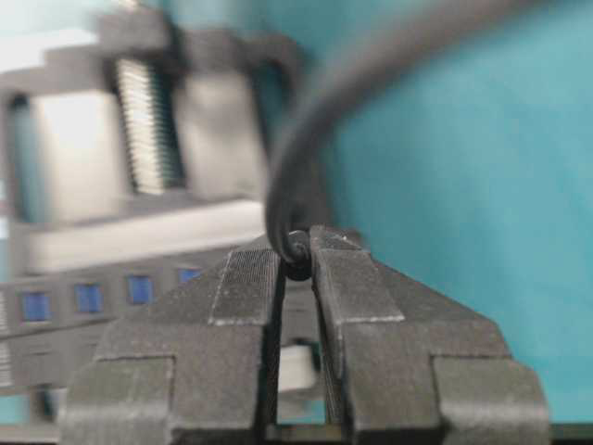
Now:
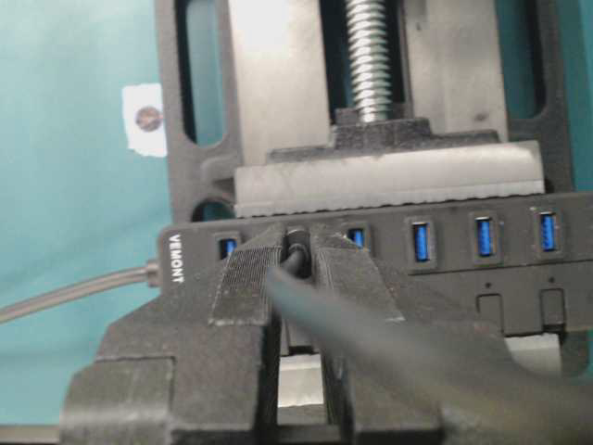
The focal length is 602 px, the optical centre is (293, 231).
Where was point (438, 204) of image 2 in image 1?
[205, 251]
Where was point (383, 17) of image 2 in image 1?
[161, 115]
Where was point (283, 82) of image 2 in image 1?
[90, 170]
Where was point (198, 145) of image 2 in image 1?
[29, 224]
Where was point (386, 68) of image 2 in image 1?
[166, 153]
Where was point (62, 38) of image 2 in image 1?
out of view
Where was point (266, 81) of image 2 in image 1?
[75, 169]
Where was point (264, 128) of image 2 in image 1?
[75, 206]
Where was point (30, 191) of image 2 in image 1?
out of view
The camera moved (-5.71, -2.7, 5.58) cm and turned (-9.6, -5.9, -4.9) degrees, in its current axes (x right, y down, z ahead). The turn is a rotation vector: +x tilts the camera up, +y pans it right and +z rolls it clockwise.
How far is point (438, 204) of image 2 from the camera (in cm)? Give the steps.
Same point in image 1: (205, 251)
Lens distortion: small
Without the rotation = (205, 251) rotated by (9.6, 5.9, 4.9) degrees = (270, 145)
Parallax in x = 270 - 438 = -168 px
Pixels from centre = 270 - 293 = -23 px
Depth = (focal length * move right - pixels from centre * move ahead) / parallax = (602 * (-5.71) - (-23) * 5.58) / (-168) = (-3437.42 - (-128.34)) / (-168) = -3309.08 / (-168) = 19.7 cm
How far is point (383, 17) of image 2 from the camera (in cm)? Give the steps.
Same point in image 1: (161, 115)
Lens distortion: small
Without the rotation = (161, 115) rotated by (9.6, 5.9, 4.9) degrees = (235, 0)
Parallax in x = 235 - 383 = -148 px
Pixels from centre = 235 - 293 = -58 px
Depth = (focal length * move right - pixels from centre * move ahead) / parallax = (602 * (-5.71) - (-58) * 5.58) / (-148) = (-3437.42 - (-323.64)) / (-148) = -3113.78 / (-148) = 21.0 cm
